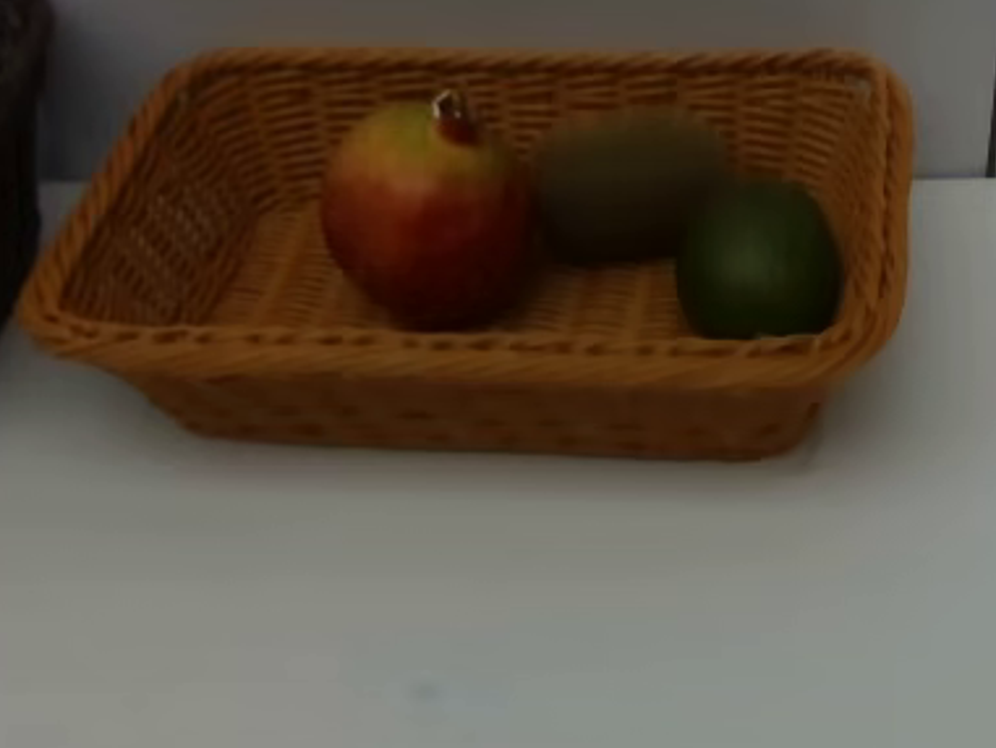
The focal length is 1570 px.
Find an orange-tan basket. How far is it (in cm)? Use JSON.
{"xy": [469, 396], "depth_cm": 53.2}
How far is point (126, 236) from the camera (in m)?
0.578
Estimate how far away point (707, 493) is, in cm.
55.2
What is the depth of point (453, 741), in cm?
48.1
